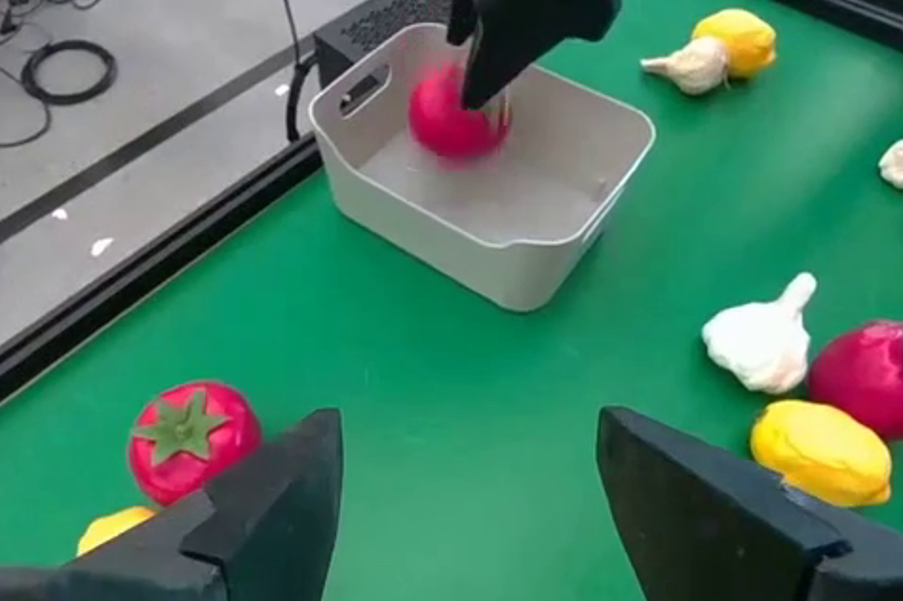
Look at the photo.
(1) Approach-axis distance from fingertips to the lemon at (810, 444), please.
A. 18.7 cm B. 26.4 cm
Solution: A.
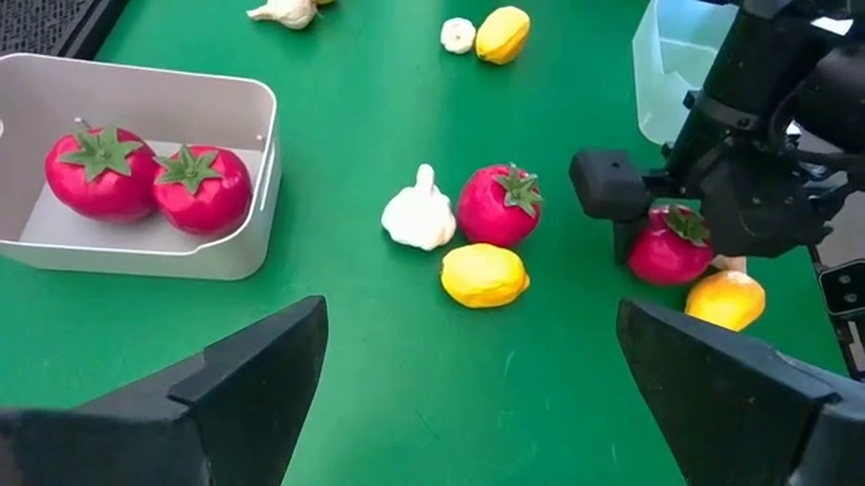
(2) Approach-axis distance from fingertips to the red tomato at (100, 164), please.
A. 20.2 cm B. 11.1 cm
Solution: A.
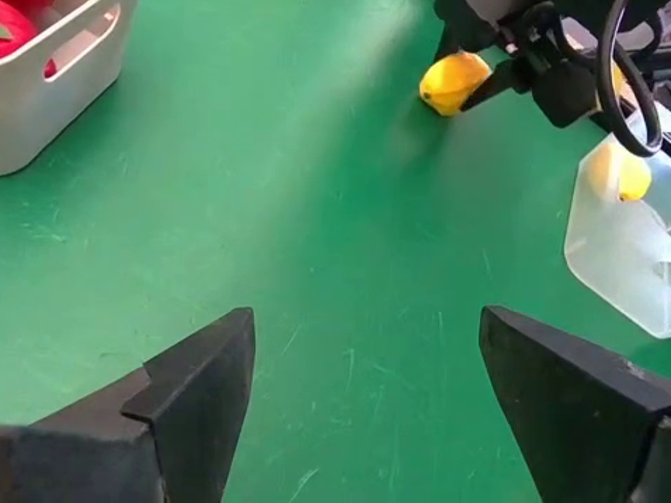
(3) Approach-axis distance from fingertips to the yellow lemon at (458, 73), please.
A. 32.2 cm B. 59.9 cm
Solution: A.
